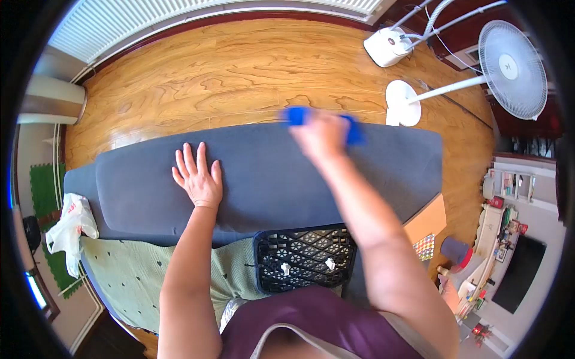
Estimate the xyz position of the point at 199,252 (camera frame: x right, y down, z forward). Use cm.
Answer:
(-16.8, 12.9, 28.7)

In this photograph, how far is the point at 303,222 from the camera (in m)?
0.43

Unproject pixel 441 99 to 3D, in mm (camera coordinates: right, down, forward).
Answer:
(1547, -851, 1279)

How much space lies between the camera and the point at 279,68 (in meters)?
0.97

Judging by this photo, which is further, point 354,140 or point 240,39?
point 240,39

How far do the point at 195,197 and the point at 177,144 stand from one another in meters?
0.13

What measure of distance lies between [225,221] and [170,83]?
1052 millimetres

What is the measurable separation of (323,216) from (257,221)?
6.26 inches

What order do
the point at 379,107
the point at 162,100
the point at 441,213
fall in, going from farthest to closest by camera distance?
the point at 379,107, the point at 162,100, the point at 441,213

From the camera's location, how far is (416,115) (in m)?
1.16

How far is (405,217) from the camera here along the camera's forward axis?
46.4cm

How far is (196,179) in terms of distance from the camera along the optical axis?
356 mm

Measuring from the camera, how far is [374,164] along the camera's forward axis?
1.416ft

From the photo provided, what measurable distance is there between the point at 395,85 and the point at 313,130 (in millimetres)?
1250

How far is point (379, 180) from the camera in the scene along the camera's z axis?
1.433 feet

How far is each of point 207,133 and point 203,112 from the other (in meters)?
0.72

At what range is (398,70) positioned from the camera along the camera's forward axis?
1133mm

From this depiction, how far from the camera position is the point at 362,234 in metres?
0.32

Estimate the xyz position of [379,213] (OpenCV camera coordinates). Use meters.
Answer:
(0.155, 0.055, 0.296)

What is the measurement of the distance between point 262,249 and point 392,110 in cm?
124.7

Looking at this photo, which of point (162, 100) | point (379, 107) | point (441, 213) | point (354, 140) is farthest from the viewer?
point (379, 107)

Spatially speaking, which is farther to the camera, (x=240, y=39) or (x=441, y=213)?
(x=240, y=39)

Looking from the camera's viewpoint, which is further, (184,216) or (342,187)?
(184,216)
